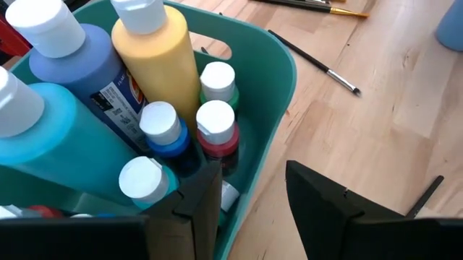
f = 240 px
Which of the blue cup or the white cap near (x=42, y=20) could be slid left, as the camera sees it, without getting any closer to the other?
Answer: The white cap
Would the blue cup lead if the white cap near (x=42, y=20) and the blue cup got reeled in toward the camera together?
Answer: No
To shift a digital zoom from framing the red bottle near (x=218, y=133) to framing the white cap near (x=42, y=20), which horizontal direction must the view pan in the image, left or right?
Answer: Left
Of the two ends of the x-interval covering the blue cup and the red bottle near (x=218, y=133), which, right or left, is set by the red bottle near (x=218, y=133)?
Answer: Left
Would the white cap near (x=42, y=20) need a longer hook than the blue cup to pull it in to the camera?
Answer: No
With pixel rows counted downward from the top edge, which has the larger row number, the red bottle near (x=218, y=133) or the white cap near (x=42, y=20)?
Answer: The red bottle
